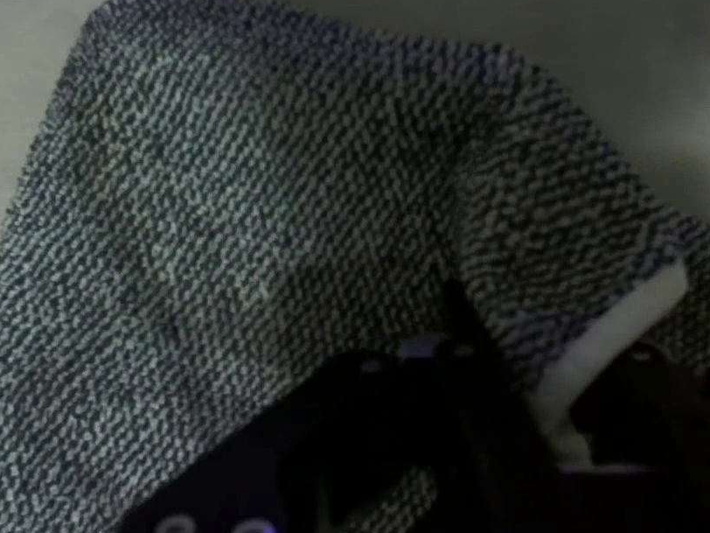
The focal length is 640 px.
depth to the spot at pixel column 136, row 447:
178 millimetres.
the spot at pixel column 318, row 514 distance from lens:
102 millimetres.
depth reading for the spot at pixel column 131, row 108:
173 millimetres.
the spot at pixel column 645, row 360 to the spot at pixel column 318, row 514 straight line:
69 millimetres.
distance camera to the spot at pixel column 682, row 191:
190 millimetres.
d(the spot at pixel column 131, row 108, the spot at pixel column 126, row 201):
24 millimetres.
